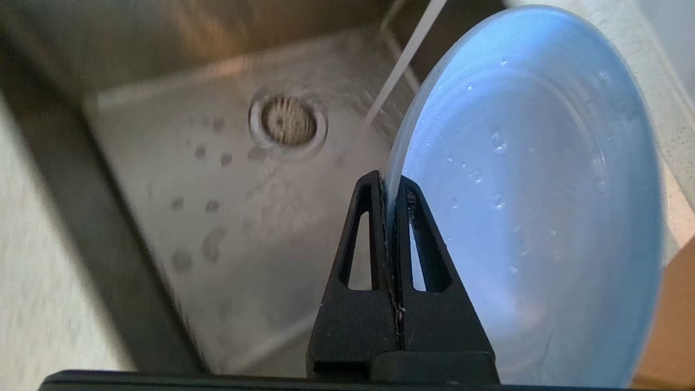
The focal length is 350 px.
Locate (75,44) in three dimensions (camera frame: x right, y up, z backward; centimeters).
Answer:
(-25.0, 14.2, -31.8)

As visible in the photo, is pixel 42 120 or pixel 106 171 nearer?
pixel 42 120

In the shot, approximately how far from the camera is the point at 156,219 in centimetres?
42.5

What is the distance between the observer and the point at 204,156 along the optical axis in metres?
0.461

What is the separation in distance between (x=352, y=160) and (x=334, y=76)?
0.438ft

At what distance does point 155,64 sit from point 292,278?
11.97 inches

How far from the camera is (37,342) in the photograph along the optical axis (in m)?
0.212

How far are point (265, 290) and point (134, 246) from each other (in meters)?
0.157

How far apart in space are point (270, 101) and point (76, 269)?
1.113 feet

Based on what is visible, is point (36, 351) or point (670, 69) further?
point (670, 69)

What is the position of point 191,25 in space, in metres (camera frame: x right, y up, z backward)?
(-0.166, 0.185, -0.369)

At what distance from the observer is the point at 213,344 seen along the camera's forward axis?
1.350 ft

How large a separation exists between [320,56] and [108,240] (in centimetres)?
38.0

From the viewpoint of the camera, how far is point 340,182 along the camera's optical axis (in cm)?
51.7

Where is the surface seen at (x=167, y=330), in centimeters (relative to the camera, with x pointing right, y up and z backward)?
(-18.6, -13.3, -35.8)

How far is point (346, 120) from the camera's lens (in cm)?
54.1

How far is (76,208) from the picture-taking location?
26.1 centimetres

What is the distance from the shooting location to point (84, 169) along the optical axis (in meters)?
0.332

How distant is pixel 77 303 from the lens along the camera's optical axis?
0.221 meters

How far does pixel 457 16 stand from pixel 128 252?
49.1cm

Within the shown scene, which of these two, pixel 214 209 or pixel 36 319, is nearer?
pixel 36 319
